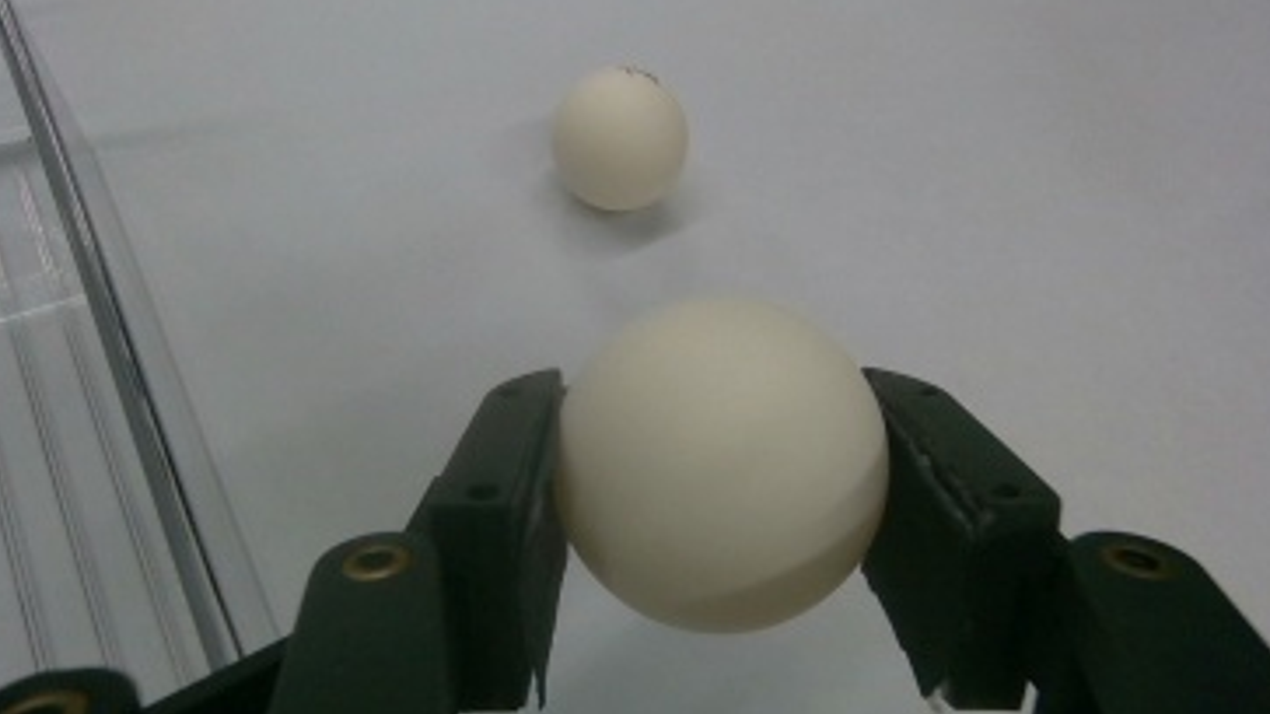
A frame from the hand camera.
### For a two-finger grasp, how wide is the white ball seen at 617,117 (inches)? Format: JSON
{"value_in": 1.4}

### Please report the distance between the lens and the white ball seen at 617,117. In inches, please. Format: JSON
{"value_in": 7.9}

